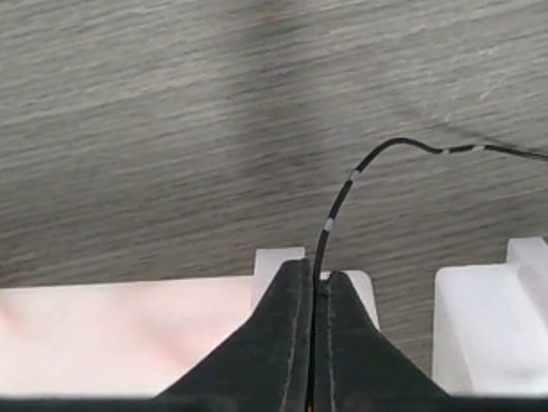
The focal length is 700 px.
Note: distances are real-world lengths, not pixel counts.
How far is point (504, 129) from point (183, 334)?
0.103 metres

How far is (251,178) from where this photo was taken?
0.657ft

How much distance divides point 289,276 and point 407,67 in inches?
3.13

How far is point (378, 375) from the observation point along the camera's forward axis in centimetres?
8.6

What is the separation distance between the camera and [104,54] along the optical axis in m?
0.188

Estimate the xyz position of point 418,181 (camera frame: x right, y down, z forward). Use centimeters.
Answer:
(4.1, -0.7, 19.9)

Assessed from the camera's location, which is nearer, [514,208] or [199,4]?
[199,4]

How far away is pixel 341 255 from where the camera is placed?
210 millimetres

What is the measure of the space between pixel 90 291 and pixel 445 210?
4.15 inches

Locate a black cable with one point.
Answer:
(464, 147)

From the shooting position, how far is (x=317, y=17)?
18.1 centimetres

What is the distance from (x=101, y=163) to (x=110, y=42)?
0.113ft

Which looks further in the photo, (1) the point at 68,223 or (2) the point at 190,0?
(1) the point at 68,223

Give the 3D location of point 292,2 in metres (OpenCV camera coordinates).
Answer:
(0.005, -0.052, 0.180)

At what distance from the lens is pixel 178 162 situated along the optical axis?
0.653 feet

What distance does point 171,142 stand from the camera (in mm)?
197

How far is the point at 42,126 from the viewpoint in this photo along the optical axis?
19.6 centimetres

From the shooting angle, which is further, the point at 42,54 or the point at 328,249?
the point at 328,249
